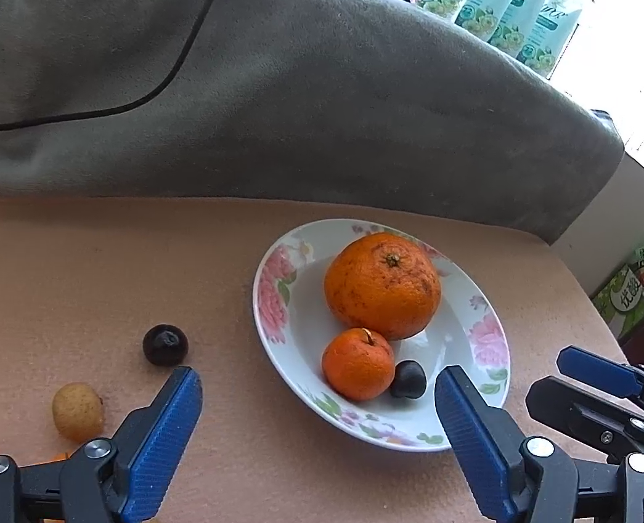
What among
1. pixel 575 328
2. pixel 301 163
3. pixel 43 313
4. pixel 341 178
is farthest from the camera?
pixel 575 328

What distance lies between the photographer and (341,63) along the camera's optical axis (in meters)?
0.217

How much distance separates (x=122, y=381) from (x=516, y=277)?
37.0cm

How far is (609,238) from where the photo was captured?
556mm

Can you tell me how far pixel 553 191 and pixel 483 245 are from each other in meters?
0.122

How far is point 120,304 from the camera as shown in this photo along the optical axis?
203 mm

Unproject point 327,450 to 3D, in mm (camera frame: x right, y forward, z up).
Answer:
(3, 184, -101)

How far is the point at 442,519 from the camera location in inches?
6.63

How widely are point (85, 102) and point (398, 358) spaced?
0.263m

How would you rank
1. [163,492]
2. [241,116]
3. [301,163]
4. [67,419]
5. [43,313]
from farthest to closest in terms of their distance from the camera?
[301,163]
[241,116]
[43,313]
[67,419]
[163,492]

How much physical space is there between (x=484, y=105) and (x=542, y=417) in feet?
0.825

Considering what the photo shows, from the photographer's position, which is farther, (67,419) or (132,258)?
(132,258)

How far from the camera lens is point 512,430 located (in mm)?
78

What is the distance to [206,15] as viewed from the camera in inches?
7.17

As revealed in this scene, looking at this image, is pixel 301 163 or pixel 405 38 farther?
pixel 301 163

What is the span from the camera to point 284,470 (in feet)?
0.555

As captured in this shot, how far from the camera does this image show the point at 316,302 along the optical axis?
24.7 cm

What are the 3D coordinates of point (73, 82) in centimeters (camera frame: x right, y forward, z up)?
(-15.3, 17.8, 11.2)

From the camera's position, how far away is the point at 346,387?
0.628ft

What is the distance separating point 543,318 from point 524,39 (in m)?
0.379

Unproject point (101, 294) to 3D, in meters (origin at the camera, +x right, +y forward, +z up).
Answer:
(-0.134, 0.202, -0.020)

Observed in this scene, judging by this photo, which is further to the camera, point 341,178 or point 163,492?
point 341,178

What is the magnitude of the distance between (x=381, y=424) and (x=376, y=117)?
20.5 cm
